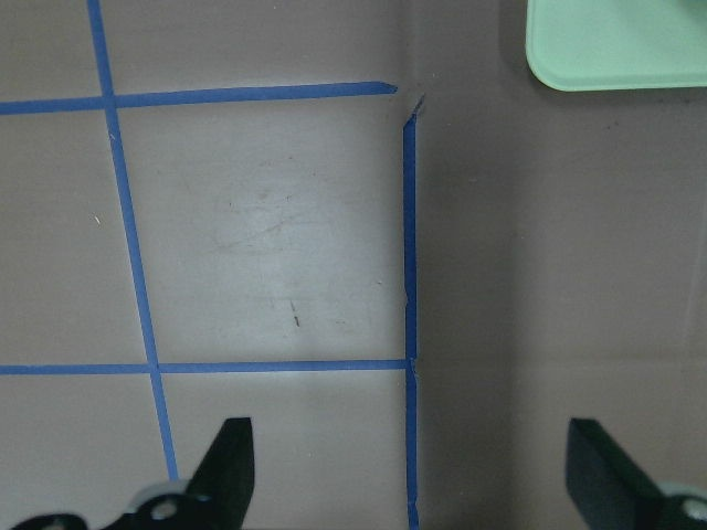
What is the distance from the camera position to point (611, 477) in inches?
4.67

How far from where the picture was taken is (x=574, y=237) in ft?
1.403

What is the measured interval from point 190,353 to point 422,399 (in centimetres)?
21.9

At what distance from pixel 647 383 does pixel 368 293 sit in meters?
0.265

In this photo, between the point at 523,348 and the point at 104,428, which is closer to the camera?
the point at 523,348

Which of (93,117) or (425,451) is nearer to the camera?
(93,117)

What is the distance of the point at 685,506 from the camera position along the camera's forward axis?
101 millimetres

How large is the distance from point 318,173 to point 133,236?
172mm

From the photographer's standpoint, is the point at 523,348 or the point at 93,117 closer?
the point at 93,117

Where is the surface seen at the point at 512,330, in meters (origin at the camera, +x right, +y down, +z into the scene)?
(0.138, 0.057, 0.454)

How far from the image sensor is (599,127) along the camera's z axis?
0.402 m

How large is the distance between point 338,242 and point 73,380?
29.0cm

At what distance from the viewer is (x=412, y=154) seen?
0.415 m

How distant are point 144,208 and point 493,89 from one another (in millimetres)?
303

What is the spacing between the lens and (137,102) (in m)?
0.412

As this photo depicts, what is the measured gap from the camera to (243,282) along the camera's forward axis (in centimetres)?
45.1

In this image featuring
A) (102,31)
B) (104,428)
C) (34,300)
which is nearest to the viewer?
(102,31)

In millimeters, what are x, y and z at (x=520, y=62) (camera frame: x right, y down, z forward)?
(126, -157, 392)

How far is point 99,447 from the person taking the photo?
1.670ft

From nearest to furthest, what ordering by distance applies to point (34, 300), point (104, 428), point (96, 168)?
point (96, 168) → point (34, 300) → point (104, 428)

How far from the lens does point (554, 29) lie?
0.383 meters

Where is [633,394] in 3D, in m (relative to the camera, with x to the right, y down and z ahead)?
(0.252, 0.116, 0.465)

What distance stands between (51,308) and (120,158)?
0.159m
